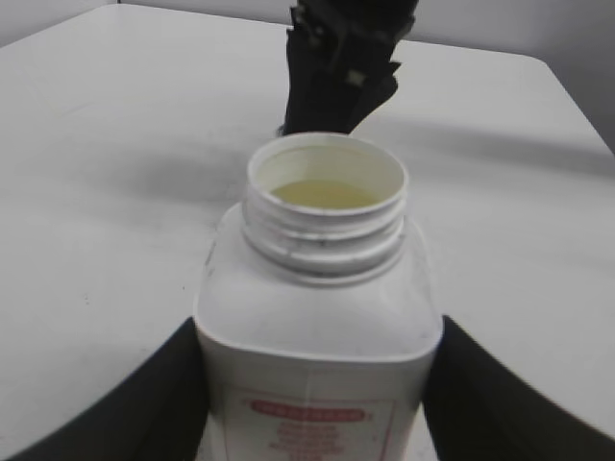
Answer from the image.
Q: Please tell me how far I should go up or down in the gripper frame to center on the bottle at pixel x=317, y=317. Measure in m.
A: Up 0.023 meters.
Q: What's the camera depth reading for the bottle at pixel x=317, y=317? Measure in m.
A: 0.095 meters.
